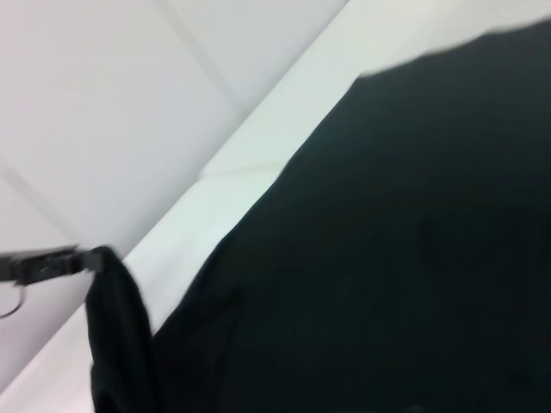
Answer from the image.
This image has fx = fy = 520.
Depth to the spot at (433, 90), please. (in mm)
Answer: 612mm.
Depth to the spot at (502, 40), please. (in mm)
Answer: 597mm.
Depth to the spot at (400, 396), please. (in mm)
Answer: 334mm.
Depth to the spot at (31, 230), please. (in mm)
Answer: 878mm.
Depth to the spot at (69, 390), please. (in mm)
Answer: 644mm.
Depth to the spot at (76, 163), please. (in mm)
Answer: 916mm.
